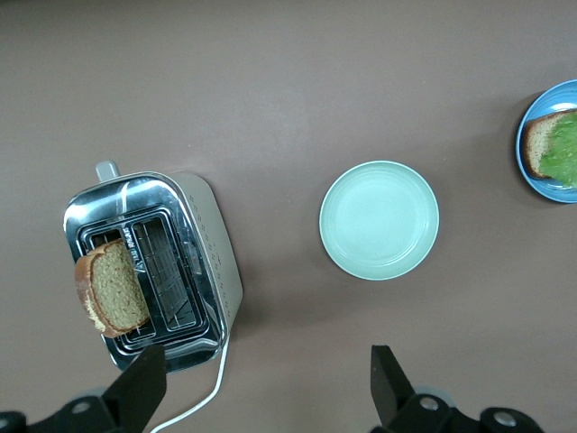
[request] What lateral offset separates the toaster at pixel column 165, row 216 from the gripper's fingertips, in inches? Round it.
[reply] left 5 in
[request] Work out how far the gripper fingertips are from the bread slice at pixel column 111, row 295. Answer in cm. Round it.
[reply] 30 cm
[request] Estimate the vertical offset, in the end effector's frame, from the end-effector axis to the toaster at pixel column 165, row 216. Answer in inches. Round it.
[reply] up 2 in
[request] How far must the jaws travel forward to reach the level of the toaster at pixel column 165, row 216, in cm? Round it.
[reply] 25 cm
